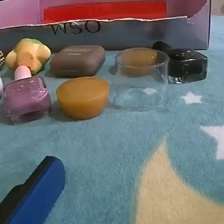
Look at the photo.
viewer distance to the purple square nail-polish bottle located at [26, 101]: 16.1 cm
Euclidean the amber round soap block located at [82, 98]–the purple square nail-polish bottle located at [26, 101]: 4.1 cm
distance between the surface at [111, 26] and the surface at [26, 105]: 14.4 cm
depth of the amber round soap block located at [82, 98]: 15.6 cm
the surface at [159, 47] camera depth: 24.1 cm
